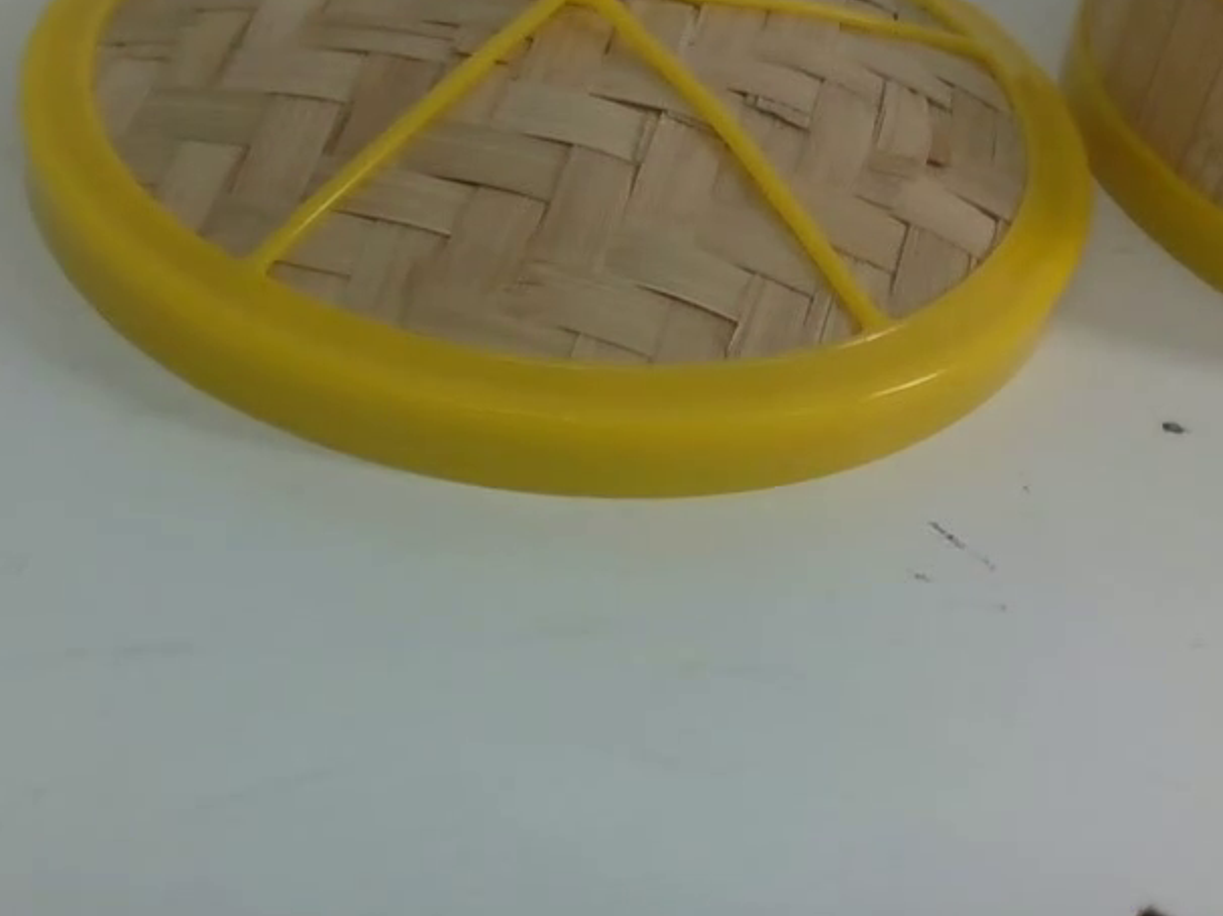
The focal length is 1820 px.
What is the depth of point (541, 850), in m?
0.252
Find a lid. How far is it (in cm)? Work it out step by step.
Pixel: (570, 188)
Opposite edges: (35, 175), (1087, 193)
Size in pixels = sqrt((1087 - 35)^2 + (193 - 175)^2) = 1052 px
True size: about 20.0 cm
Depth = focal length * true size / size in pixels = 1820 * 20.0 / 1052 = 34.6 cm
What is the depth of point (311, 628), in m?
0.277
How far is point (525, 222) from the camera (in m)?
0.317
